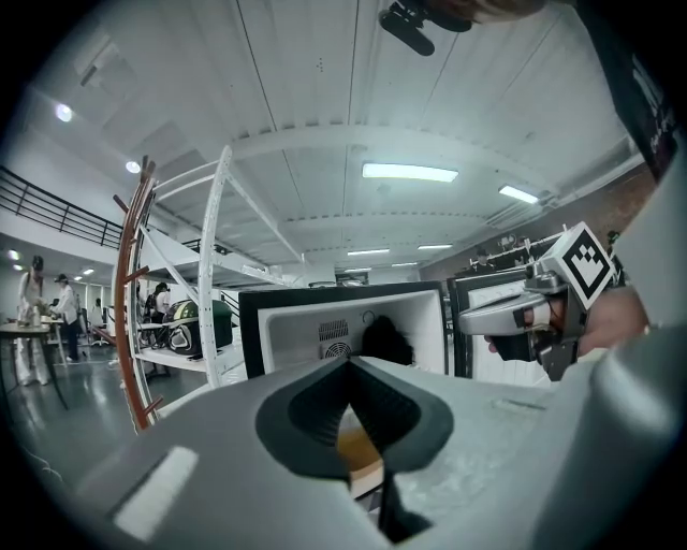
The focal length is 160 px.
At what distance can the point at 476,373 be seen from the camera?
0.288 metres

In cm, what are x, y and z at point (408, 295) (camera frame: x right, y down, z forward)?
(12.7, 4.0, 30.6)

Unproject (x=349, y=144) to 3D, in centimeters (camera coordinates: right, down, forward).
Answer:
(5.0, -130.2, 134.1)

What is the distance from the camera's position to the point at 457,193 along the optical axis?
8.079ft

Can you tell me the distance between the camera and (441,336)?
0.341 meters

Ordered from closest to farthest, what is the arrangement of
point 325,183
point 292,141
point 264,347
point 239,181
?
1. point 264,347
2. point 292,141
3. point 239,181
4. point 325,183

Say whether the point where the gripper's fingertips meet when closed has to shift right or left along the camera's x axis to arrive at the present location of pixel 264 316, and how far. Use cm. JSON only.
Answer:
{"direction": "left", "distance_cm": 10.4}

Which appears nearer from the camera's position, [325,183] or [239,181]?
[239,181]

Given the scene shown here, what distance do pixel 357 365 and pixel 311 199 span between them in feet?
9.304

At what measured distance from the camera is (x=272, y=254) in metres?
1.872

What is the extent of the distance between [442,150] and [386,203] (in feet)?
4.801

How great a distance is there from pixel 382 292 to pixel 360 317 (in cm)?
23.2

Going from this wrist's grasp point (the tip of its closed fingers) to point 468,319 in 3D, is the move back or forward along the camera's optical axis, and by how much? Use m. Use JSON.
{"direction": "forward", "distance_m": 0.046}

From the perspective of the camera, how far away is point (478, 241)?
394.8 centimetres

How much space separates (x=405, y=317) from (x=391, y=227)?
372.5cm

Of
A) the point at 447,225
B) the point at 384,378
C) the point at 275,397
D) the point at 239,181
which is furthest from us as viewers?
the point at 447,225

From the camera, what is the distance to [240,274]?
2.578 ft

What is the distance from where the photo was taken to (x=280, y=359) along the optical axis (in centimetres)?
35.1

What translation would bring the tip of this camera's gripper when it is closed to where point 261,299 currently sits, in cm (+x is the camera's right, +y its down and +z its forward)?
(-10.8, -2.5, 7.2)

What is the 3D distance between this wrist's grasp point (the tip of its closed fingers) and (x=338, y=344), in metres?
0.342

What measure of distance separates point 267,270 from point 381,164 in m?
2.148

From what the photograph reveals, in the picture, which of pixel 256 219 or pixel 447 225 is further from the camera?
pixel 447 225

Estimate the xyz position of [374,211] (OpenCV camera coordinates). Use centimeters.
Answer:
(59.0, -128.5, 305.0)

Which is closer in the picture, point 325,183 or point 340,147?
point 340,147

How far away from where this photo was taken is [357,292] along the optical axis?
0.249 metres

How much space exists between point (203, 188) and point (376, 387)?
108.6 centimetres

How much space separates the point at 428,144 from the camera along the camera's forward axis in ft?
4.492
